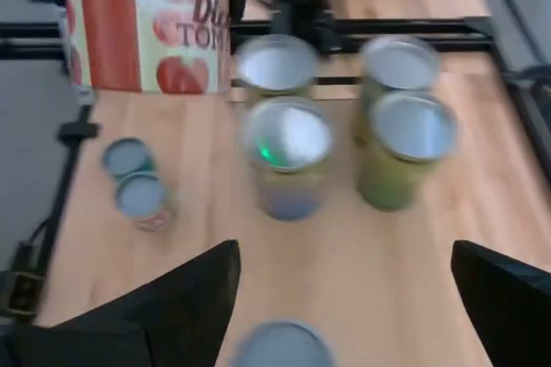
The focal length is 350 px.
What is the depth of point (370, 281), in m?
0.308
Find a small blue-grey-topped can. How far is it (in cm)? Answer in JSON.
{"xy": [126, 159], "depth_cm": 49.0}
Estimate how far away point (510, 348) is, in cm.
8.1
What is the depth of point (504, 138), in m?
0.583
